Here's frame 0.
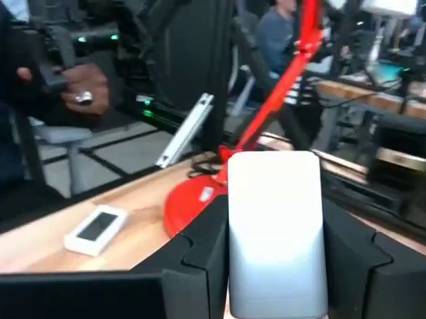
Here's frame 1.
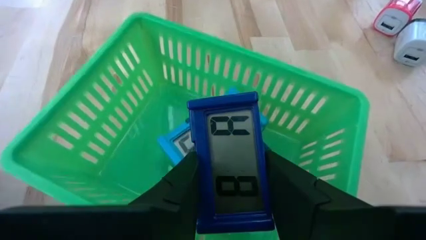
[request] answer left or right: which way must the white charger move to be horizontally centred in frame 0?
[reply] right
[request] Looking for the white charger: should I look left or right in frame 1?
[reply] right
